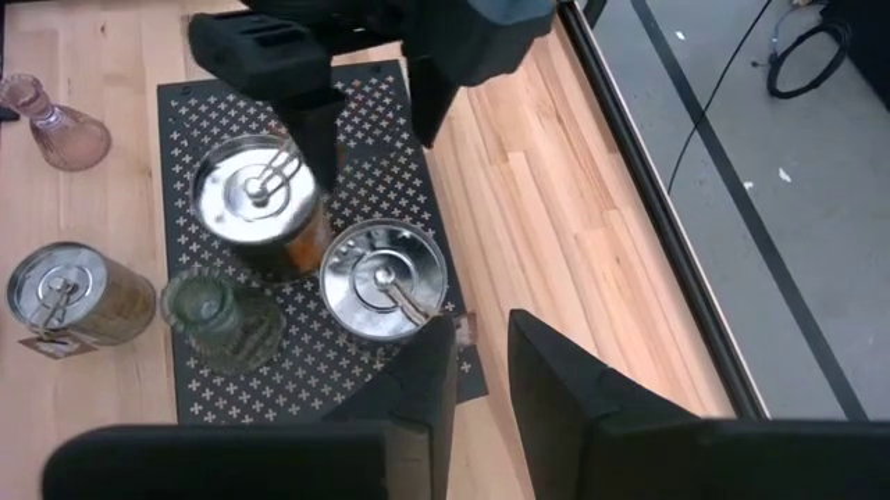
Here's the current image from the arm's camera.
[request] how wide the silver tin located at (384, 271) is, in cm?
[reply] approx. 7.6 centimeters
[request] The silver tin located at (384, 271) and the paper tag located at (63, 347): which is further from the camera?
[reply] the paper tag
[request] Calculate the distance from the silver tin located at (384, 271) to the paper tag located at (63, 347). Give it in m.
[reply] approx. 0.332 meters
